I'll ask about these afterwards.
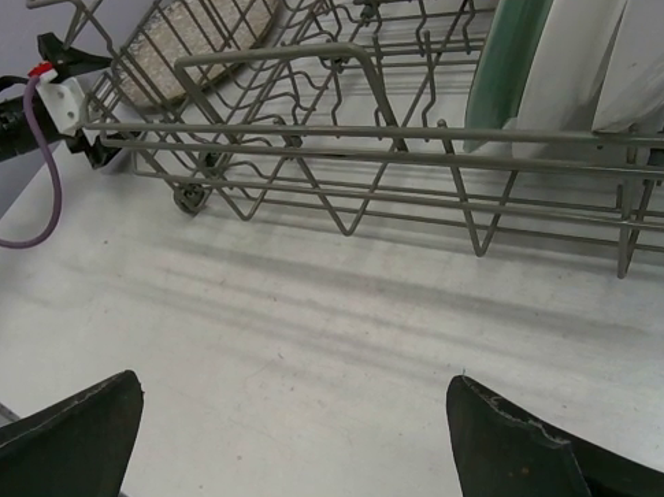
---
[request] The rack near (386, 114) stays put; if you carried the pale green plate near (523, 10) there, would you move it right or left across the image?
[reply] left
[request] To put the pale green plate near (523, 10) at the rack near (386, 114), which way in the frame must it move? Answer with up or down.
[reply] down
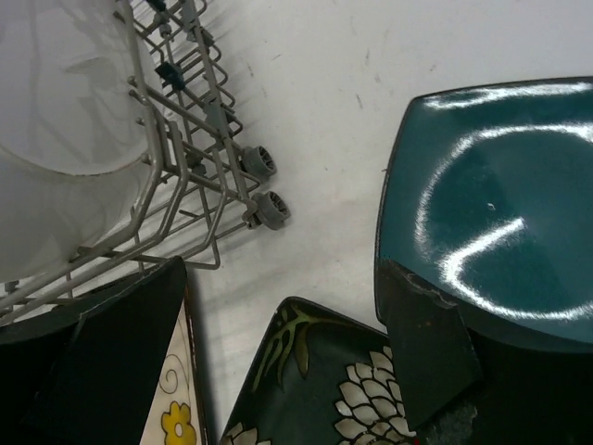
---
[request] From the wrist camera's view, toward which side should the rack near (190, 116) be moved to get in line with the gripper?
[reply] right
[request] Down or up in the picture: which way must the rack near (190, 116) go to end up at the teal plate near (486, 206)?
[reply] down
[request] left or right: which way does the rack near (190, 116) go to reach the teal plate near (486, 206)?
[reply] right
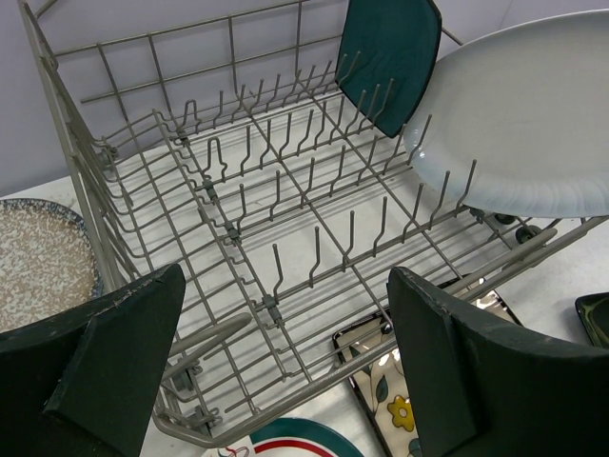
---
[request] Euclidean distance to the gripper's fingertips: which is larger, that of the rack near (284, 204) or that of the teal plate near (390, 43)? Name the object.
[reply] teal plate
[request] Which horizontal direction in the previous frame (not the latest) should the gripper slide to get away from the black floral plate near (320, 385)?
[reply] left
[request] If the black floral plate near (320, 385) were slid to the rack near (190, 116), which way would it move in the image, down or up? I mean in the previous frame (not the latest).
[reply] up
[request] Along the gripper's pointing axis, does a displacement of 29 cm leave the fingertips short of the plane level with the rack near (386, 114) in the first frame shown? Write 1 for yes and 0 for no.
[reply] 0
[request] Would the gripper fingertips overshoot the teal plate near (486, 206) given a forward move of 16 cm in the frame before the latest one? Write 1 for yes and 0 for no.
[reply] 1
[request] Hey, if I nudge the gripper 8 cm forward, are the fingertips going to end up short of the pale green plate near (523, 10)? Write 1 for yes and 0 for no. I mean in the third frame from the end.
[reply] 1
